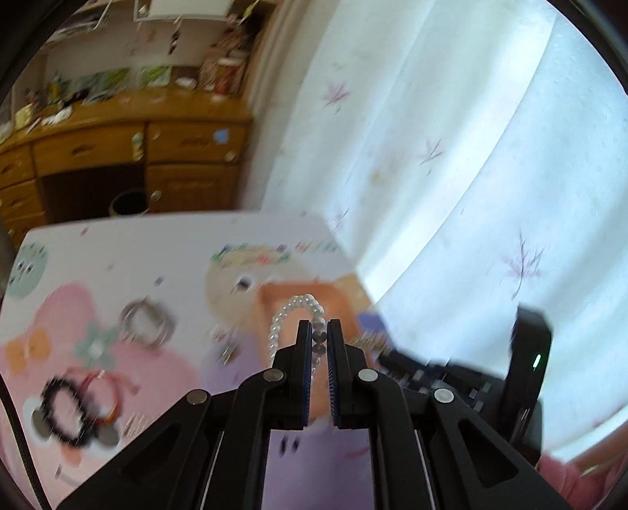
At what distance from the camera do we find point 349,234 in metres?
0.466

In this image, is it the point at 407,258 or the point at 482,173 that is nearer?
the point at 482,173

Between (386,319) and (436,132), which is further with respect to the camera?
(386,319)

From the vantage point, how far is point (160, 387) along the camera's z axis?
0.208 meters

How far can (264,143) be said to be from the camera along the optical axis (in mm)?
599

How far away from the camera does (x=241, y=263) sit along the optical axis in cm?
37.4

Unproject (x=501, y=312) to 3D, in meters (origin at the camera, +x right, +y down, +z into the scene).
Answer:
(0.210, 0.061, 0.211)

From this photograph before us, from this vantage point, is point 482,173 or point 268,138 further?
point 268,138

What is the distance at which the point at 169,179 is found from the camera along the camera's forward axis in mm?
718

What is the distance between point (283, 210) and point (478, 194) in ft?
1.429

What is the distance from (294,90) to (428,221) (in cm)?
39.2

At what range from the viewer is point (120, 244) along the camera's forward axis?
0.306 metres

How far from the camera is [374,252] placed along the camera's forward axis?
0.414m

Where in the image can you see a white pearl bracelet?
(291,305)

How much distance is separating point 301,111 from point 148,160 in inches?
21.83

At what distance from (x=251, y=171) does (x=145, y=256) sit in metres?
0.489

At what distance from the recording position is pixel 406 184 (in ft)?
1.168

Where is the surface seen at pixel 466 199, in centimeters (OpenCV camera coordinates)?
(17.3, -6.5, 23.5)

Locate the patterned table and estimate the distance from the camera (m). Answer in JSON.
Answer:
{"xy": [164, 259], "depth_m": 0.325}
